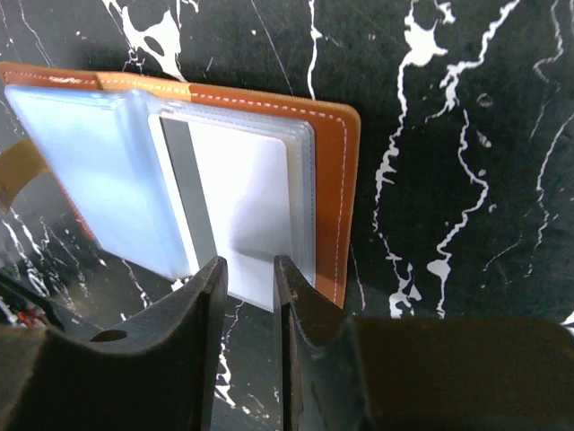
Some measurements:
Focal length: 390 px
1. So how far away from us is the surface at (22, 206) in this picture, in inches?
The camera is 11.0 inches from the surface at (22, 206).
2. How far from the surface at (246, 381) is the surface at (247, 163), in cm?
It's about 16.6 centimetres.
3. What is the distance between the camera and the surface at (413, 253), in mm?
Estimated at 131 millimetres.
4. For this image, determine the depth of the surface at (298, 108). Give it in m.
Close to 0.116 metres.
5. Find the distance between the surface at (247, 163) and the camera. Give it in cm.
About 12.9 centimetres.
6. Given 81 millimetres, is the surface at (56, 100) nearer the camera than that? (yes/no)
no
